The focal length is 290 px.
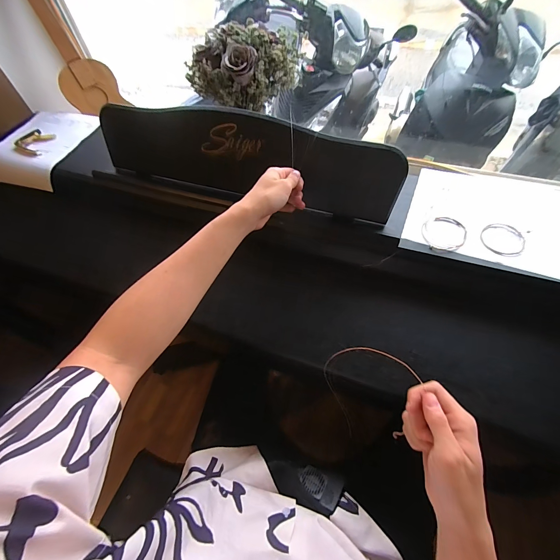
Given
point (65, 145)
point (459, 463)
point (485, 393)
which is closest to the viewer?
point (459, 463)

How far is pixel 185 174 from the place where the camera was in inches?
31.73

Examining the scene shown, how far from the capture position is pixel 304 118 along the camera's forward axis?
4.324 ft

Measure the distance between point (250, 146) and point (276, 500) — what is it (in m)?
0.587

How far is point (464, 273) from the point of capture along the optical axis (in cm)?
47.0

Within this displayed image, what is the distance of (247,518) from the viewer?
0.399m

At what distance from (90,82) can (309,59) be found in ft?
2.972

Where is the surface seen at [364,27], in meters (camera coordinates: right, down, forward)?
(0.366, -1.099, 1.247)

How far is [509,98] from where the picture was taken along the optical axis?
110.9 centimetres

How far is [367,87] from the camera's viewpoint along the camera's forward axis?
1719 millimetres

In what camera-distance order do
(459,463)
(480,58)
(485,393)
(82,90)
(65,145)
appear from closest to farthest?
(459,463) → (485,393) → (65,145) → (82,90) → (480,58)

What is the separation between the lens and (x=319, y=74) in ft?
4.111

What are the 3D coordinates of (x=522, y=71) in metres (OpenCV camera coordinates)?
(0.914, -0.785, 1.078)

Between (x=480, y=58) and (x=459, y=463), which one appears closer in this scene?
(x=459, y=463)

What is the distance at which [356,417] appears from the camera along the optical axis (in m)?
0.558

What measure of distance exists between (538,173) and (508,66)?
42.5cm

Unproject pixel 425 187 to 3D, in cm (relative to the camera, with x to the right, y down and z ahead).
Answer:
(27.9, -17.7, 54.9)

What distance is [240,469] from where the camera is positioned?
1.664 ft

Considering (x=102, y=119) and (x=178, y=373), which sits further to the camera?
(x=178, y=373)

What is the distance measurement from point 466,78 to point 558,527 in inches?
61.30

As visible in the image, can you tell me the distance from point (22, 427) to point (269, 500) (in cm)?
37.5

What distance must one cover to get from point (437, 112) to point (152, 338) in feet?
4.515

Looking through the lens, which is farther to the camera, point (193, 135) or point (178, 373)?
point (178, 373)
